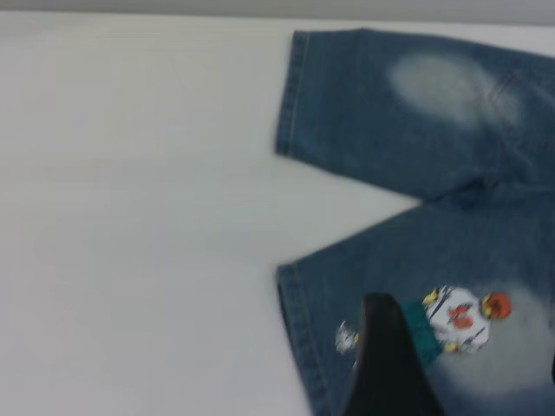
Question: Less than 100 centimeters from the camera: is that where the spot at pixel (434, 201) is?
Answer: yes

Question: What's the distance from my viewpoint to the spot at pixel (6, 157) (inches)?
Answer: The depth is 21.9 inches.

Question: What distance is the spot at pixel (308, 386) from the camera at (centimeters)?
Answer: Approximately 46.7 centimeters.

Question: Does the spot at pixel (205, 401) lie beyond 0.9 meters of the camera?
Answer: no

